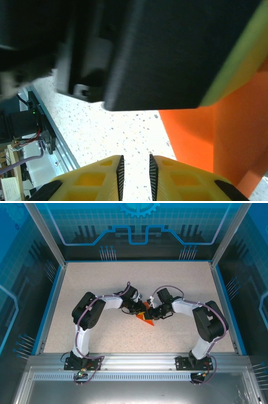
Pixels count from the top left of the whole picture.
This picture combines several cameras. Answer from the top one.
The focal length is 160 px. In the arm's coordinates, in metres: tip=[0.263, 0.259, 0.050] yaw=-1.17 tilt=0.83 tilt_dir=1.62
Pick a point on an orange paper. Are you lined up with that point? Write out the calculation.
Orange paper: pixel (234, 138)
Going straight down, the gripper lands at: (180, 139)
Error right in the image ≈ 0.036 m
Error up in the image ≈ 0.012 m
Image right, in the arm's axes = (cos(yaw), sin(yaw)) = (cos(-1.17), sin(-1.17)) = (0.390, -0.921)
Image up, in the arm's axes = (-sin(yaw), cos(yaw)) = (0.921, 0.390)
Move = error right × image right + error up × image up = 0.036 × (0.390, -0.921) + 0.012 × (0.921, 0.390) = (0.025, -0.028) m
Target = tip + move = (0.263, 0.259) + (0.025, -0.028) = (0.288, 0.231) m
Distance to move = √(0.025² + (-0.028)²) = 0.038 m
Lined up (within 0.02 m)? 0.038 ≥ 0.02, so no
